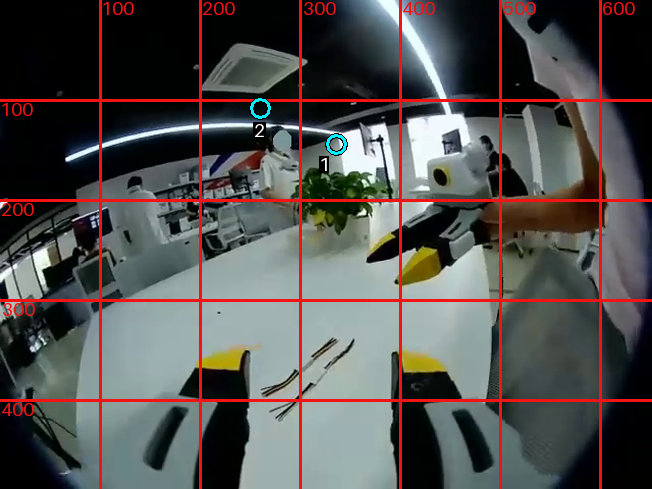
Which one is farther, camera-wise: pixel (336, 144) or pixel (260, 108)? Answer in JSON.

{"result": "pixel (336, 144)"}

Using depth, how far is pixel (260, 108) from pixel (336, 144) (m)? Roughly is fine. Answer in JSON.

{"result_m": 2.8}

